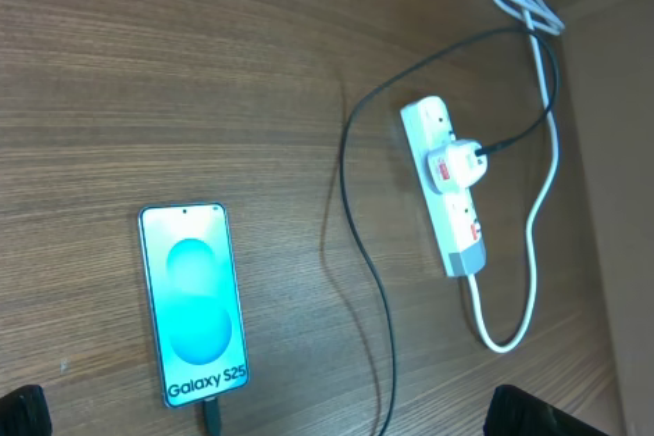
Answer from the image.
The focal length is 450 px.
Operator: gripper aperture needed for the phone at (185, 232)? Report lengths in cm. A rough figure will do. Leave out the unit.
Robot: 7
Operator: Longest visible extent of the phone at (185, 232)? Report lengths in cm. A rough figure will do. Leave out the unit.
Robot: 14
